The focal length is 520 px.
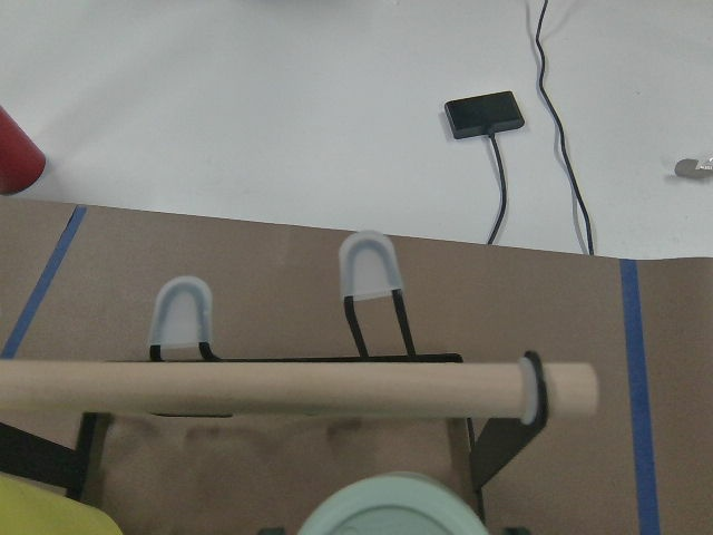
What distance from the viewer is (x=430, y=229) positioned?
19.15 inches

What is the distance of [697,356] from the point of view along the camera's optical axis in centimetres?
30.6

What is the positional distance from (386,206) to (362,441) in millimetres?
262

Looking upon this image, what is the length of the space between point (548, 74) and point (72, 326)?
0.528 m

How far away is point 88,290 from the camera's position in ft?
1.204

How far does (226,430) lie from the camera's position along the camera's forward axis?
12.15 inches

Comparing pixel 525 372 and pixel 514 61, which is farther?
pixel 514 61

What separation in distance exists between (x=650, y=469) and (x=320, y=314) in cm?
20.9

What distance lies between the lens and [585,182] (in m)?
0.499

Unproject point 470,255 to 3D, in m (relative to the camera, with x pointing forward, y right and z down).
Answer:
(0.352, 0.078, -0.010)

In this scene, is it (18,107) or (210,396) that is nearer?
(210,396)

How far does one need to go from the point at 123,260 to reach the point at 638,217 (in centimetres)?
44.2

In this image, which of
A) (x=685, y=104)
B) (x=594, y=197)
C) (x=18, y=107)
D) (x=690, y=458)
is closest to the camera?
(x=690, y=458)

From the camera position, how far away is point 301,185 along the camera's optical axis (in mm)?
525

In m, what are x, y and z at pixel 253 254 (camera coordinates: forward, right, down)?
(0.368, -0.073, -0.011)

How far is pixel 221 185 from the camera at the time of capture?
0.534 meters

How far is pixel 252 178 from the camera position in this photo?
534 millimetres

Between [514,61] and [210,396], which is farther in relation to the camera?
[514,61]

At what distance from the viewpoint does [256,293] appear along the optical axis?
353mm

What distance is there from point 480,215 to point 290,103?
0.254m

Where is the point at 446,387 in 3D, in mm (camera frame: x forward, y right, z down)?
(133, 23, 30)

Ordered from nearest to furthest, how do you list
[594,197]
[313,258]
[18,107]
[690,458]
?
[690,458] → [313,258] → [594,197] → [18,107]

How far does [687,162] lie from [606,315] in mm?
259
